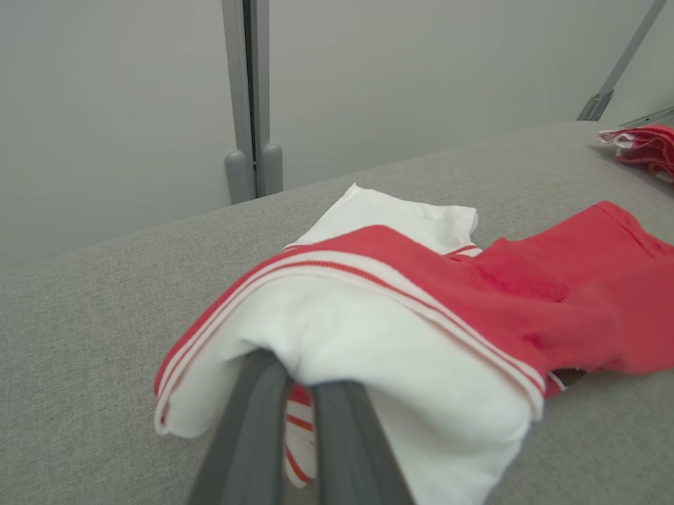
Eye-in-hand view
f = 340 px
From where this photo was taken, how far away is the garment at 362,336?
The garment at 362,336 sits about 7.9 centimeters away.

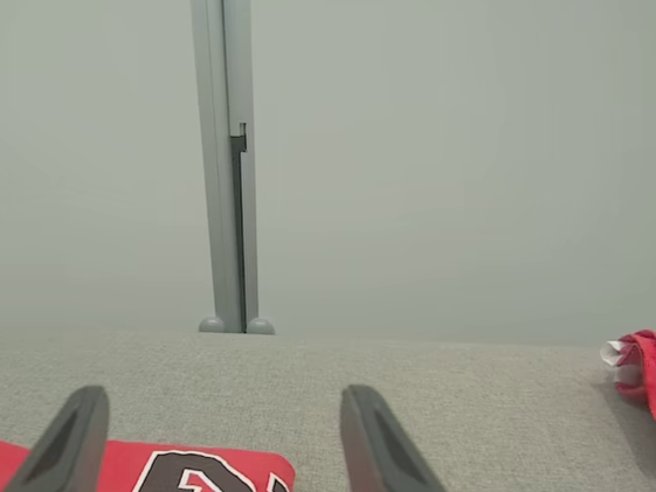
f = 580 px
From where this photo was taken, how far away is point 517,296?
Point 517,296 sits about 78.6 centimeters away.

